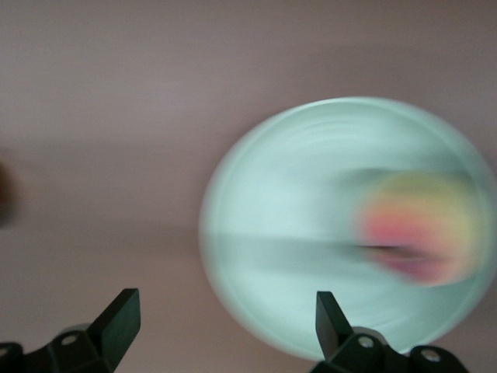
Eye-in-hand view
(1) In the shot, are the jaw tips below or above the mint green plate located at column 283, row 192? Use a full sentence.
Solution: The jaw tips appear below the mint green plate located at column 283, row 192 in the shot.
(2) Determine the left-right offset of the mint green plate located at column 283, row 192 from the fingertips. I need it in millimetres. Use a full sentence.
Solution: Lining my fingers up with the mint green plate located at column 283, row 192 takes a sideways move of 40 millimetres right.
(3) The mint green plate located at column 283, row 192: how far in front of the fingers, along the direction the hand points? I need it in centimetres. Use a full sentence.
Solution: The gripper's remaining advance to be level with the mint green plate located at column 283, row 192 is 9 centimetres.
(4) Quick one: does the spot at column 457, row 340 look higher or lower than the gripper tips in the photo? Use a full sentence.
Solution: In the photo, the spot at column 457, row 340 appears lower than the gripper tips.
